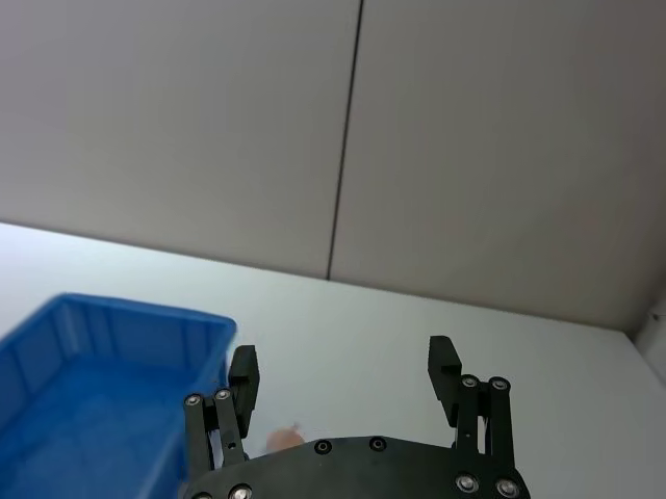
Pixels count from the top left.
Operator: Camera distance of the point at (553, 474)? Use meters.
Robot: 0.367 meters.
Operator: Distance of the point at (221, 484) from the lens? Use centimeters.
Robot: 10.4 centimeters.
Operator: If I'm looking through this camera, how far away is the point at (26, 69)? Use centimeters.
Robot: 54.2 centimeters.
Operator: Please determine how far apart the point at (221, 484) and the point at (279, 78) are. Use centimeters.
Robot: 47.7 centimeters.
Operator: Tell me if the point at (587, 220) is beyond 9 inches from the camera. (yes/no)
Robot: Yes.
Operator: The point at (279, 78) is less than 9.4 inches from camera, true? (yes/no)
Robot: No.
